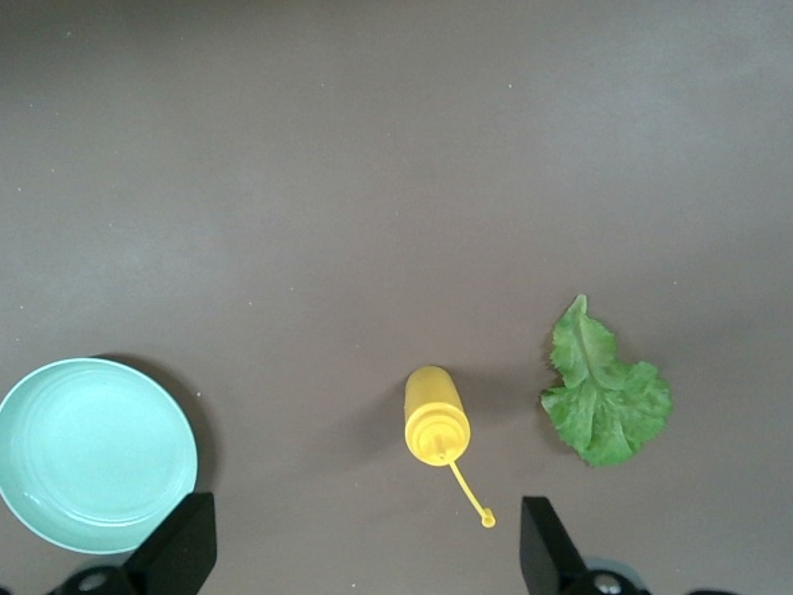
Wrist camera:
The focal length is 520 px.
the green lettuce leaf at (x=599, y=392) offset from the fingertips along pointing direction - 34.1 centimeters
the yellow squeeze bottle at (x=435, y=415) left or right of hand - Right
the green lettuce leaf at (x=599, y=392) left or right of hand - Right
forward distance from the fingertips along the gripper's pointing direction to the yellow squeeze bottle at (x=435, y=415) - 20.6 centimeters
